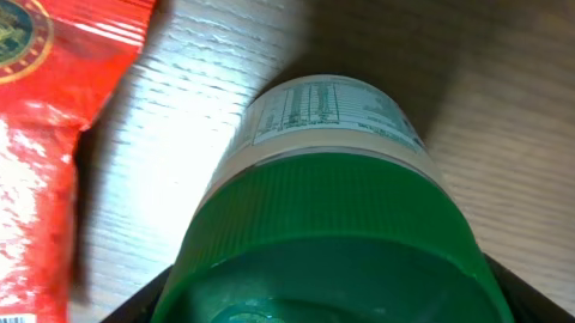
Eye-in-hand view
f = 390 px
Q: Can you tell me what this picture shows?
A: A container with a green lid and a printed label is seen up close on a wood-grain surface, with a shiny red packet to its left.
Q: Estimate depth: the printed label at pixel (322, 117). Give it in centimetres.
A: 8.8 cm
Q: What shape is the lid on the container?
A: The lid is round, with fine ridges around its side.
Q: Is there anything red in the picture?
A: Yes, there is a shiny red packet on the left side.
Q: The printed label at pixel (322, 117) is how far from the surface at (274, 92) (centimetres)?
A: 3.6 cm
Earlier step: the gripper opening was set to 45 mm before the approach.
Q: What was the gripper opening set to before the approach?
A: 45 mm
